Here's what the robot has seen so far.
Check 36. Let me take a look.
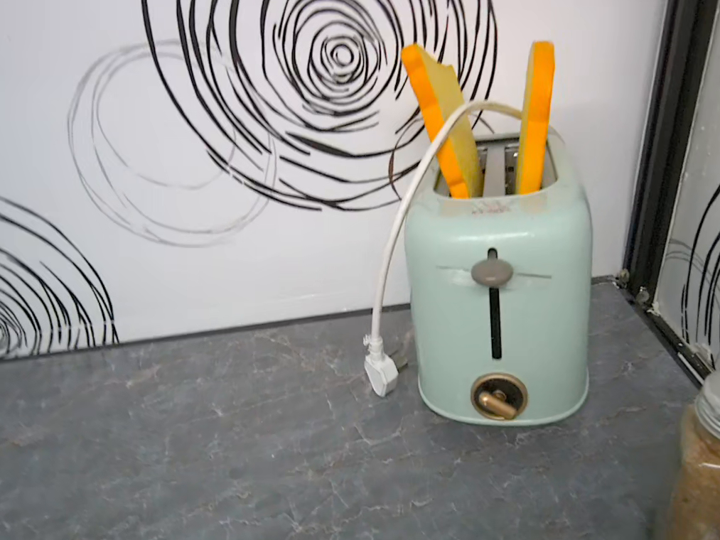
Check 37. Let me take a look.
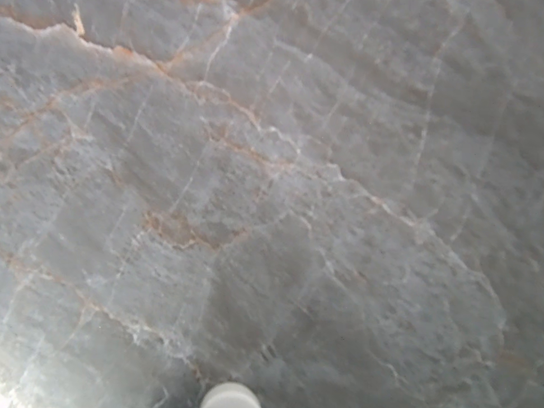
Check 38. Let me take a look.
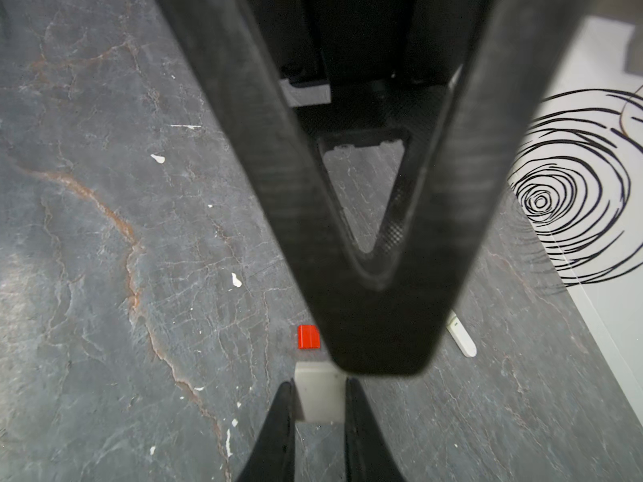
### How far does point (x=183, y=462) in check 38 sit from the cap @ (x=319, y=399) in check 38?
120 millimeters

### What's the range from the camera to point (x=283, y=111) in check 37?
101 millimeters

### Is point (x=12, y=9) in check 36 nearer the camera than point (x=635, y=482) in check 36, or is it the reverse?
point (x=635, y=482) in check 36

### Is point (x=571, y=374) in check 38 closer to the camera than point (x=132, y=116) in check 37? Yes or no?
no

